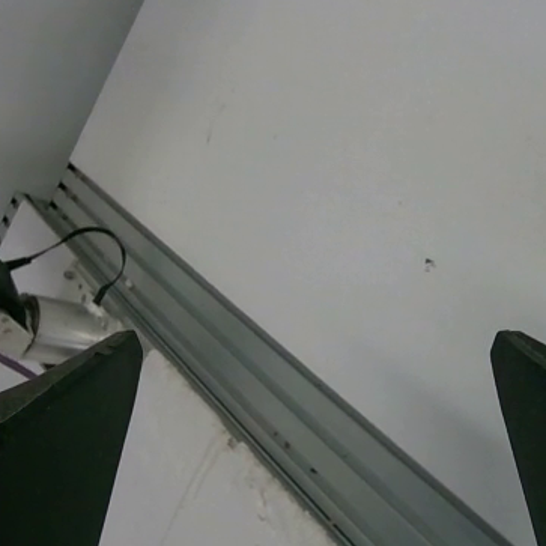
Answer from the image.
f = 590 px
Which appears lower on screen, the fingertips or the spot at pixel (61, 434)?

The spot at pixel (61, 434)

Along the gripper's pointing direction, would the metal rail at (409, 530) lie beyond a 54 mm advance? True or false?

False

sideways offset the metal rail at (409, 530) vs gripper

Right by 58 mm

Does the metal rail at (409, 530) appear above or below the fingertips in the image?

Below

